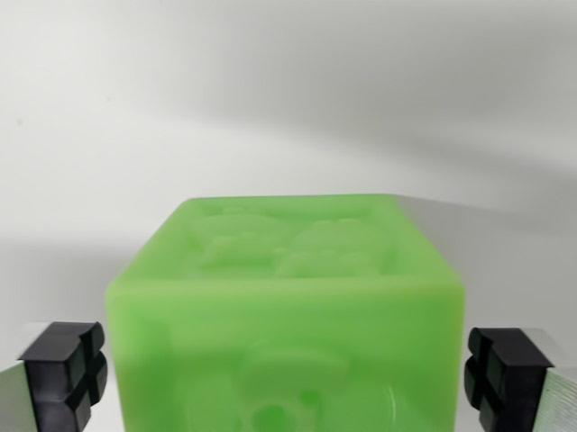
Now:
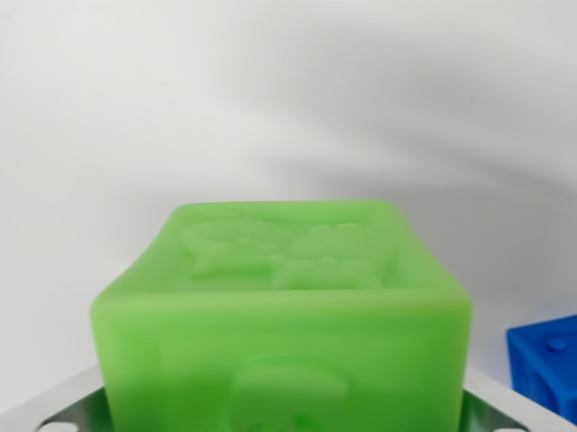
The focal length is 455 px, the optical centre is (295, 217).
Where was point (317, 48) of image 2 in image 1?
[563, 110]
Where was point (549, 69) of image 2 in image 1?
out of view
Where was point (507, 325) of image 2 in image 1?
out of view
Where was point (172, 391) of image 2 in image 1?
moved
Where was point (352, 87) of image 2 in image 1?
out of view
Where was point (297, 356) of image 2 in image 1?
moved
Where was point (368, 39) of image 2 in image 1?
out of view
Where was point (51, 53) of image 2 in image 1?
[109, 174]
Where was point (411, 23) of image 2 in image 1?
out of view
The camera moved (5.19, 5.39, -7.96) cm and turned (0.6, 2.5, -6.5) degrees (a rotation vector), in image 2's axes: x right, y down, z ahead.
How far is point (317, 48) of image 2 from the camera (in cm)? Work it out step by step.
Same point in image 1: (563, 110)
Lens distortion: small
With the camera's turn undone = (563, 110) rotated by (-0.6, -2.5, 6.5) degrees = (546, 147)
Parallax in x = 546 - 317 = 229 px
Pixels from centre = 546 - 295 = 251 px
Depth = (focal length * move right - pixels from centre * move ahead) / parallax = (455 * 5.19 - 251 * (-7.96)) / 229 = (2361.45 - (-1997.96)) / 229 = 4359.41 / 229 = 19.0 cm
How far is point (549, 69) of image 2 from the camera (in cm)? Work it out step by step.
Same point in image 1: out of view, so can't triangulate
Depth ~ 19.4 cm
